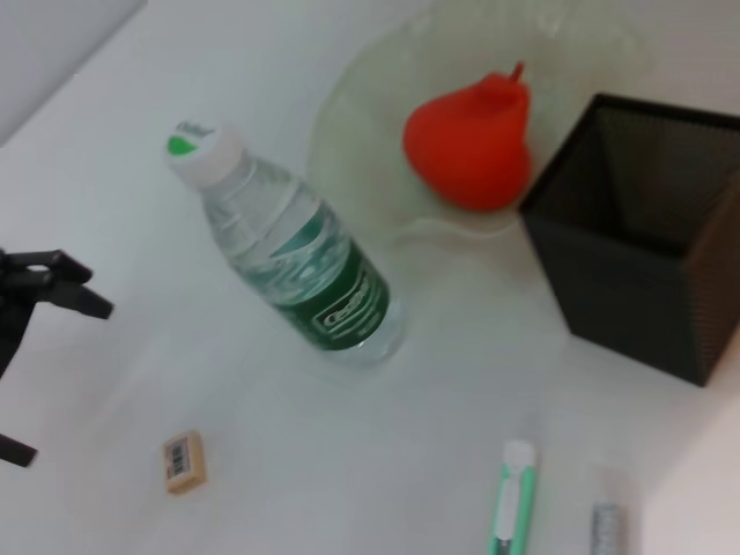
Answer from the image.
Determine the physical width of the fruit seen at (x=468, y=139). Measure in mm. 69 millimeters or so.
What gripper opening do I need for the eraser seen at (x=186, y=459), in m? Probably around 0.024 meters.
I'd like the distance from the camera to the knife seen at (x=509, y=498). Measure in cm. About 32.9 centimeters from the camera.
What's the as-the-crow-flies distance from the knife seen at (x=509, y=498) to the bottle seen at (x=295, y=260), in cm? It's about 15.2 centimeters.
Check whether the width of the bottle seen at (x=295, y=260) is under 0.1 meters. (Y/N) Y
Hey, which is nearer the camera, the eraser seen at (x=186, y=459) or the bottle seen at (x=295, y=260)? It looks like the bottle is nearer.
